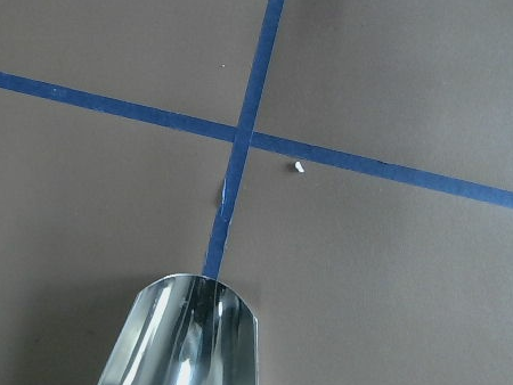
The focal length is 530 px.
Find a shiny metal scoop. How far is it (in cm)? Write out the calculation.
Pixel: (181, 366)
Opposite edges: (113, 350), (255, 350)
Size in the image = 255 - 113 = 142 px
True size ≈ 8.2 cm
Distance from the camera = focal length × true size / size in the image = 530 × 8.2 / 142 = 30.6 cm
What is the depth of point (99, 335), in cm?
31.9
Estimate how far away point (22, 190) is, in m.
0.328
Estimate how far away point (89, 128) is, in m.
0.332
